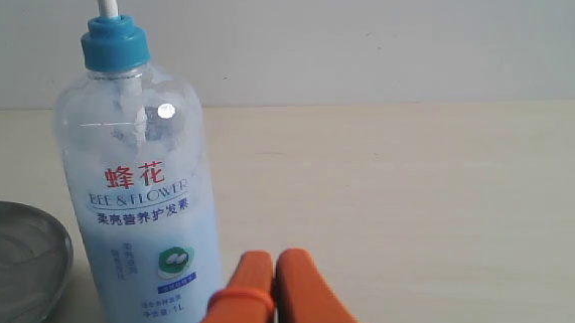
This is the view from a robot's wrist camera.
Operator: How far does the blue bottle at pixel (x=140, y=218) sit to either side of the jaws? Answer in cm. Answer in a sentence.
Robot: Lining my fingers up with the blue bottle at pixel (x=140, y=218) takes a sideways move of 7.4 centimeters left.
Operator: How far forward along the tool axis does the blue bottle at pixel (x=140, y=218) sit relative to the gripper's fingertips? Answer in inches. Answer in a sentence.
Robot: Projected onto the approach axis, the distance from the fingertips to the blue bottle at pixel (x=140, y=218) comes to 6.1 inches.
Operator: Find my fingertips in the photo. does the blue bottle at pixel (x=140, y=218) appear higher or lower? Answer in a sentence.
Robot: The blue bottle at pixel (x=140, y=218) is higher in the photo.
